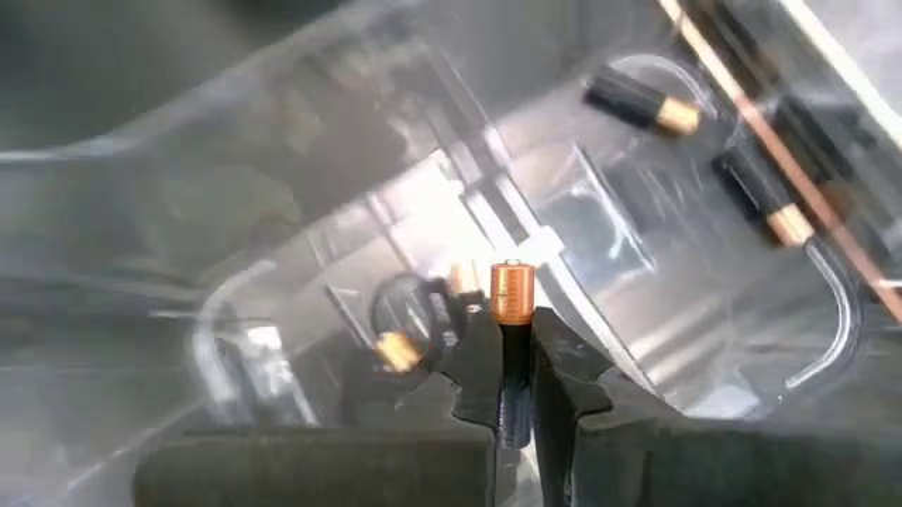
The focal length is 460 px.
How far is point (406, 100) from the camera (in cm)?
19.3
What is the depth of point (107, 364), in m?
0.180
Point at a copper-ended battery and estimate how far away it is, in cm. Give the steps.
Position in the image: (510, 288)
Edge pixels: (513, 262), (513, 326)
Apparent size = 326 - 262 = 64 px
Physical size ~ 1.4 cm
Depth = focal length * physical size / apparent size = 460 * 1.4 / 64 = 10.1 cm
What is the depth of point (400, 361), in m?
0.167
